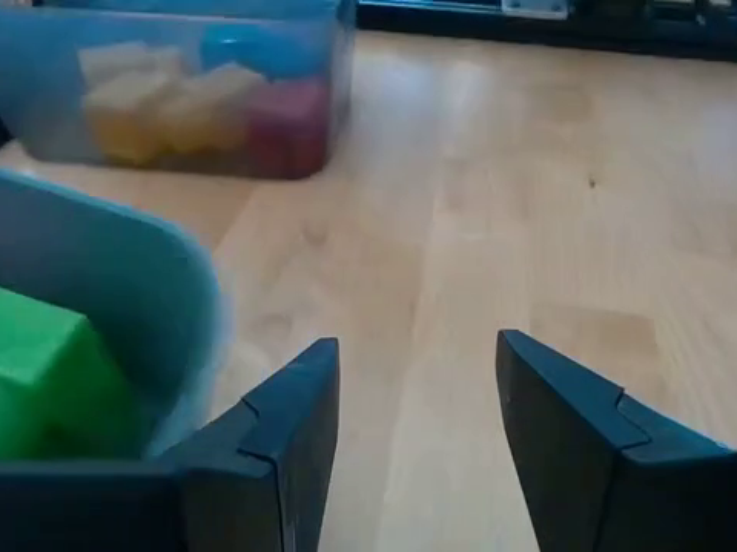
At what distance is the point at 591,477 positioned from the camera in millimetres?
64

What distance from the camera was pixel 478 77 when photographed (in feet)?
1.12

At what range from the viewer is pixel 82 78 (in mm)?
240

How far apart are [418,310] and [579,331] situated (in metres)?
0.06

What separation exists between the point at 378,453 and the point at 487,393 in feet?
0.14

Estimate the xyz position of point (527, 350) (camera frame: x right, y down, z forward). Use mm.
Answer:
(28, 13, 88)

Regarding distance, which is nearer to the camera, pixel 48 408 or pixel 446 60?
pixel 48 408

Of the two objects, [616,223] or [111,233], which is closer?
[111,233]

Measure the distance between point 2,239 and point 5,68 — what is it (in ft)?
0.50

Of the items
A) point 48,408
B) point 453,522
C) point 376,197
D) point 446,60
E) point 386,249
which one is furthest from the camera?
point 446,60

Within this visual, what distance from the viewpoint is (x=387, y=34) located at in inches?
15.57

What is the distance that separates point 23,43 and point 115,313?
0.17m

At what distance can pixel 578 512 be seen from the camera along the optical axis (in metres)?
0.07

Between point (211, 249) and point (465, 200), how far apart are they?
12.4 centimetres

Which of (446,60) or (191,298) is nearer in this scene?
(191,298)

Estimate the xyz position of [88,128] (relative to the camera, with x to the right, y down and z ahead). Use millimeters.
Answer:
(-147, -78, 259)

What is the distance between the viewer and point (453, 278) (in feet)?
0.69

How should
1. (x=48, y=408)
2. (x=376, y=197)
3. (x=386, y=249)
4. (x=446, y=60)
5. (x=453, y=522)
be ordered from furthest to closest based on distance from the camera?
(x=446, y=60)
(x=376, y=197)
(x=386, y=249)
(x=453, y=522)
(x=48, y=408)

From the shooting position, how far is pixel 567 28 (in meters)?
0.41

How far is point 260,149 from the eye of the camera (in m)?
0.26

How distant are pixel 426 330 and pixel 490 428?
0.146ft

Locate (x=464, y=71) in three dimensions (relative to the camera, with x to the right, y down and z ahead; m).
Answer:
(0.067, -0.144, 0.350)

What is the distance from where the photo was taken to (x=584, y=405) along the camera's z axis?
6.8 cm
